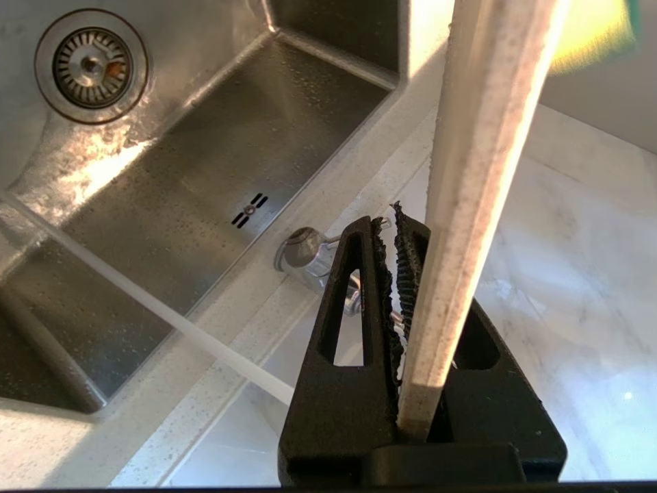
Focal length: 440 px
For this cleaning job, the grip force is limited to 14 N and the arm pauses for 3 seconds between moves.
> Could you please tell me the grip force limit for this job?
The grip force is limited to 14 N.
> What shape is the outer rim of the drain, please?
Round, like a circle
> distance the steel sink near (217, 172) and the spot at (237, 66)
Roughly 17.2 cm
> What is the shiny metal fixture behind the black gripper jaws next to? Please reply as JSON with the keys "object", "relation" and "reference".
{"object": "shiny metal fixture", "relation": "next to", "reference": "sink"}
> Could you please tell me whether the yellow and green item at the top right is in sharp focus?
No, the yellow and green item looks blurry.
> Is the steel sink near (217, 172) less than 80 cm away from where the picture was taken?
Yes
